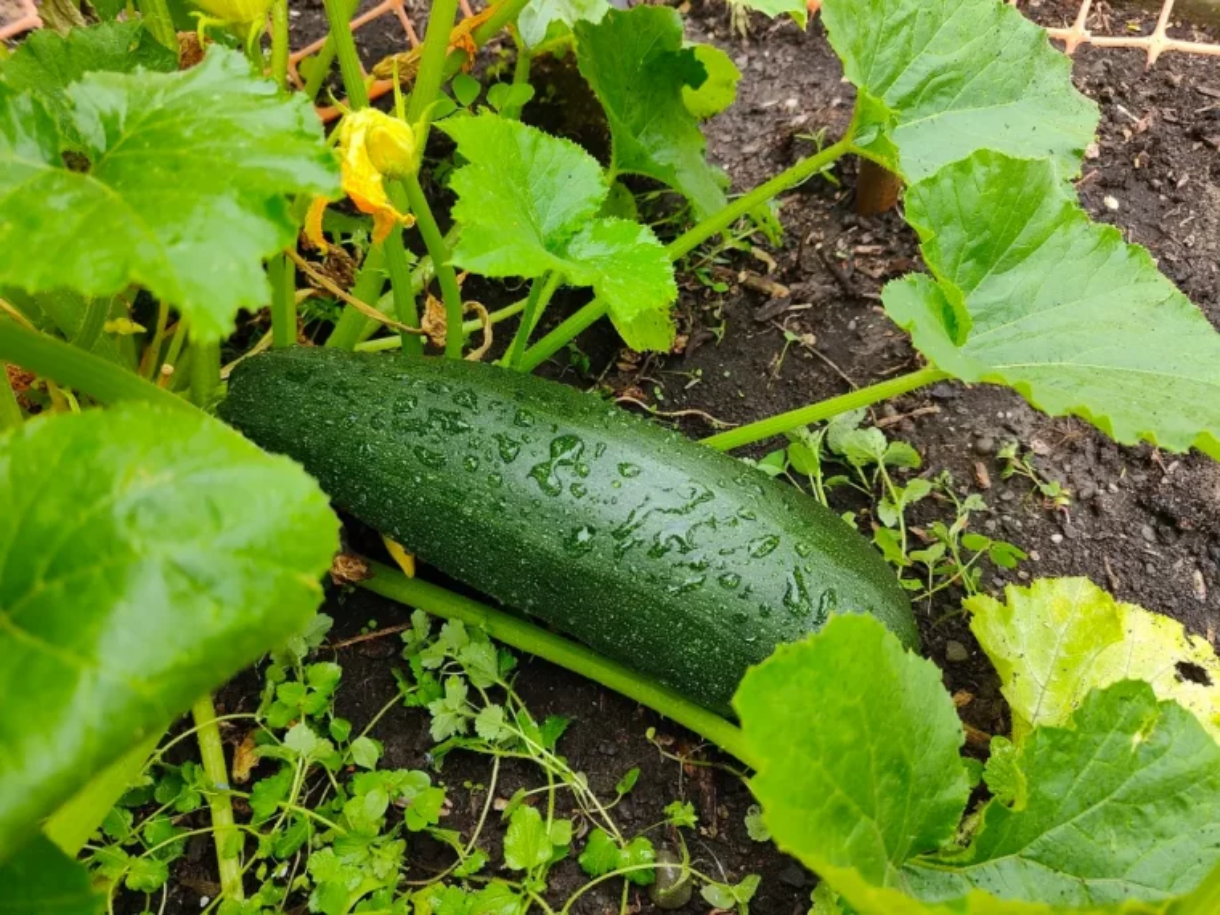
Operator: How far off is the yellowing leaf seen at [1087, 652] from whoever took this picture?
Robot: 77.8cm
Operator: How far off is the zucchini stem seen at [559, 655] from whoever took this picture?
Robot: 81.0cm
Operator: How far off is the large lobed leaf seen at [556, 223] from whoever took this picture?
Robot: 72.1cm
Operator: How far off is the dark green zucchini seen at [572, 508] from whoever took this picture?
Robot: 77.1cm
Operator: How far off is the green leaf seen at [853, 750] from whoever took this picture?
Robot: 59.5cm
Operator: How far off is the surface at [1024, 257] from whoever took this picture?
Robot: 74.3cm
